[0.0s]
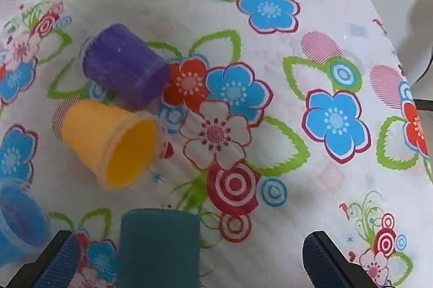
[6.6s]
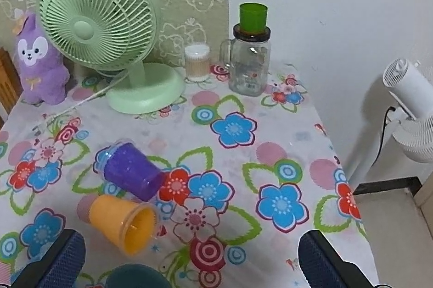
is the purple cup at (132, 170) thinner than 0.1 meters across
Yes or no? Yes.
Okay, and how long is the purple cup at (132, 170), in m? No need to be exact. 0.09
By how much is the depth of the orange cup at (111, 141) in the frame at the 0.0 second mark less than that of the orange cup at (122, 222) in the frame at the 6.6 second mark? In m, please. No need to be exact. 0.12
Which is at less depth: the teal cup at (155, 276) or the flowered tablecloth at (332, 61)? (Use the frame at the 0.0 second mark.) teal cup
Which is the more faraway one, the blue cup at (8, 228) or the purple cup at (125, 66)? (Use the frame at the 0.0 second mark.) purple cup
